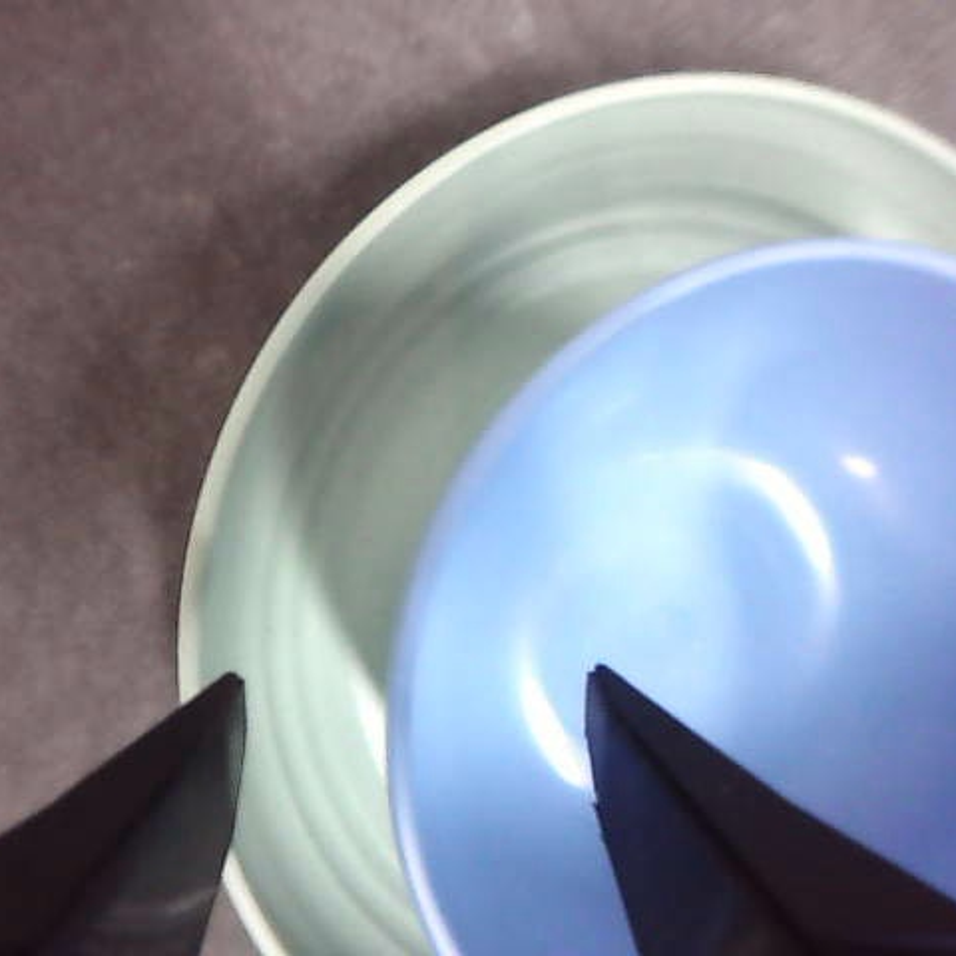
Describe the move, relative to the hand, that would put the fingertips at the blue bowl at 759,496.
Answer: 66 mm to the right, 5 mm up and 62 mm forward
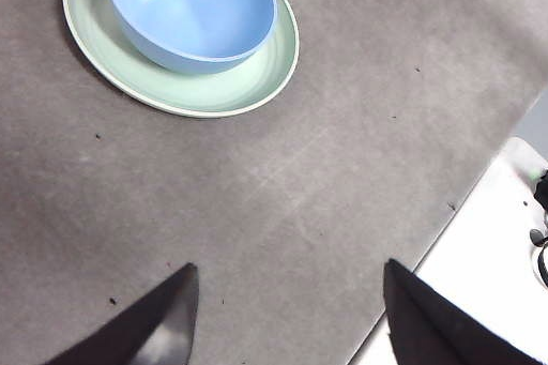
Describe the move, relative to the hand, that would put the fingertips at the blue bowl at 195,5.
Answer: 89 mm to the left, 47 mm up and 354 mm forward
